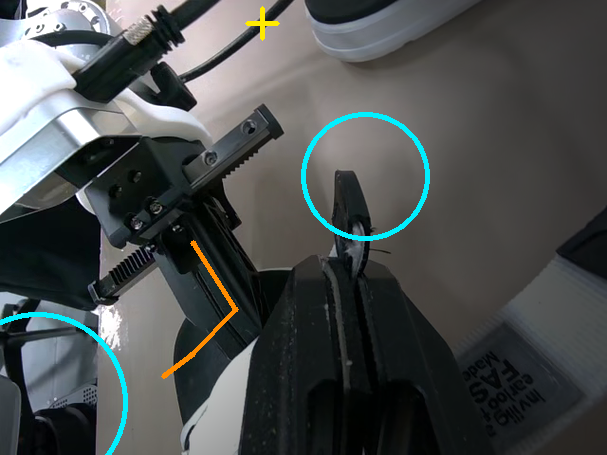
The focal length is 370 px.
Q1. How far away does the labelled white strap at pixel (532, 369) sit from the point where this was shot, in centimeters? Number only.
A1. 7.5

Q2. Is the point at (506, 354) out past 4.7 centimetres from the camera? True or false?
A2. True.

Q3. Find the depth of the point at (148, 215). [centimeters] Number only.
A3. 13.6

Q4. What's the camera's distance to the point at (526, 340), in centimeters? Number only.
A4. 7.7

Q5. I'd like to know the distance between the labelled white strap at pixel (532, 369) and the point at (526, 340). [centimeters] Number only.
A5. 0.6

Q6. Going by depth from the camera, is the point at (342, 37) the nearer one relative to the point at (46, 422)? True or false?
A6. True.

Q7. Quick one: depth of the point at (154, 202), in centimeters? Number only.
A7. 13.6

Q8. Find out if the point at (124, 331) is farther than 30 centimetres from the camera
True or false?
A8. False.

